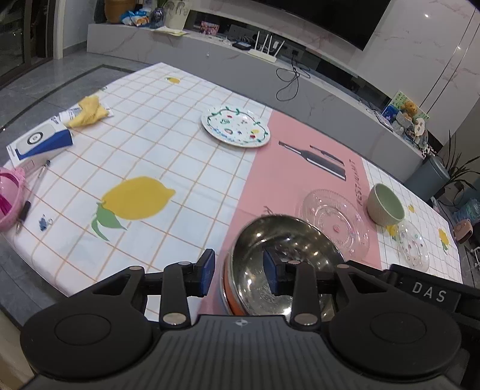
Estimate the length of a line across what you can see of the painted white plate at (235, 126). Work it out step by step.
Real size ≈ 14.2 cm
Edge pixels: (201, 118), (270, 134)
Size in pixels = √((270 - 201)² + (134 - 118)²) = 71 px
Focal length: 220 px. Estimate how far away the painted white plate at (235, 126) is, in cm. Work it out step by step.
Depth = focal length · real size / size in pixels = 220 · 14.2 / 71 = 44.0 cm
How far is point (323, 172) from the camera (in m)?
0.44
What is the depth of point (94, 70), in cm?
116.4
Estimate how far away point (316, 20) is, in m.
1.02
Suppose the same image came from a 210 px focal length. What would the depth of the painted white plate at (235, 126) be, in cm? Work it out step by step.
Depth = focal length · real size / size in pixels = 210 · 14.2 / 71 = 42.0 cm
